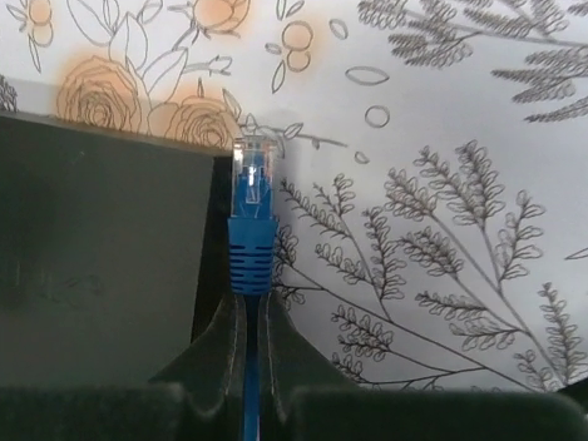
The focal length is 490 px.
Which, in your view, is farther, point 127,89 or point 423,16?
point 127,89

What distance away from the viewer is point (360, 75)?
136 mm

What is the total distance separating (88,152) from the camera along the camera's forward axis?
139 mm

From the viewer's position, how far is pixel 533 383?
13.1 cm

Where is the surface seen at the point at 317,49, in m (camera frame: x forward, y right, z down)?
(0.138, 0.006, -0.047)

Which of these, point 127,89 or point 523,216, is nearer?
point 523,216

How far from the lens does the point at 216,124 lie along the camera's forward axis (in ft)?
0.498

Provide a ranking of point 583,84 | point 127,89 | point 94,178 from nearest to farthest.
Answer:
point 583,84 → point 94,178 → point 127,89

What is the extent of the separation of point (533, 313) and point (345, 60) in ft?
0.271

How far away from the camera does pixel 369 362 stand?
145mm

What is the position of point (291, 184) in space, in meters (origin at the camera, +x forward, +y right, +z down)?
(0.146, -0.001, -0.010)

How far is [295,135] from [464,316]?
0.068m

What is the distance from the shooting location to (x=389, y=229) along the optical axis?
13.8 cm

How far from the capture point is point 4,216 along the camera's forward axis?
0.154 meters

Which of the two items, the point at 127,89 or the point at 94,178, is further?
the point at 127,89

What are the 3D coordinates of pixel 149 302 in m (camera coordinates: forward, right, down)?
(0.138, -0.041, 0.024)

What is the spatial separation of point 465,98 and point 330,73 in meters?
0.036

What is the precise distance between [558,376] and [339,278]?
61mm

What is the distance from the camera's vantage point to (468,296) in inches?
5.26

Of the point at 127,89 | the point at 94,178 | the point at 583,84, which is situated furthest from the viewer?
the point at 127,89

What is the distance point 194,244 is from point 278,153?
1.48 inches

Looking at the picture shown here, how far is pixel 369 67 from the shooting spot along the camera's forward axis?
0.135 meters

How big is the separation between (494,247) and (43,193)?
13.1 cm
